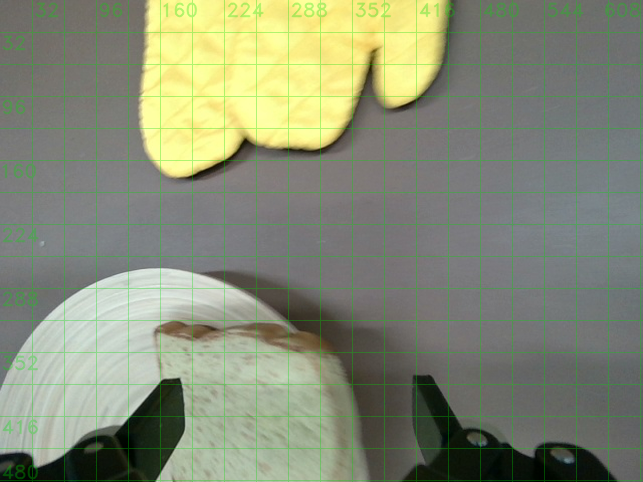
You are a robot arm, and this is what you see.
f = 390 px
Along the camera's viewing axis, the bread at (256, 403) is 9.3 in out.
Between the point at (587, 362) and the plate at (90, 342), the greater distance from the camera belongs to the plate at (90, 342).
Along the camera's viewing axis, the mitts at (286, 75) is 11.0 in out.
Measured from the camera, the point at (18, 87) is 14.8 in away.
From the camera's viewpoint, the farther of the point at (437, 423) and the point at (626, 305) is the point at (626, 305).
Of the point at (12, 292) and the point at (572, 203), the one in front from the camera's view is the point at (572, 203).
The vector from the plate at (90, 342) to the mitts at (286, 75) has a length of 9.8 in.
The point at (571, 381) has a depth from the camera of 9.5 in.
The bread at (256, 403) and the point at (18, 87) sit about 15.2 in from each other.
